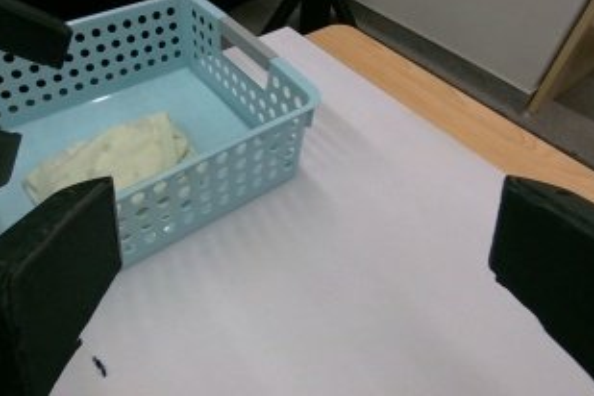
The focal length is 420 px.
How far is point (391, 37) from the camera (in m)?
1.603
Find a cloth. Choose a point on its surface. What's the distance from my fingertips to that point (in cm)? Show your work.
Where the fingertips would meet: at (301, 189), depth ≈ 11.2 cm
Cloth: at (116, 150), depth ≈ 34.3 cm
Forward = object depth - fingertip depth = 34.3 - 11.2 = 23.1 cm
Right of the fingertips ≈ -13.4 cm
Down from the fingertips ≈ -1.8 cm
Straight-line distance = √(forward² + right² + down²) = √(23.1² + (-13.4)² + (-1.8)²) = 26.8 cm
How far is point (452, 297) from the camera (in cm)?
28.5
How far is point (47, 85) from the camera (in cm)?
37.8
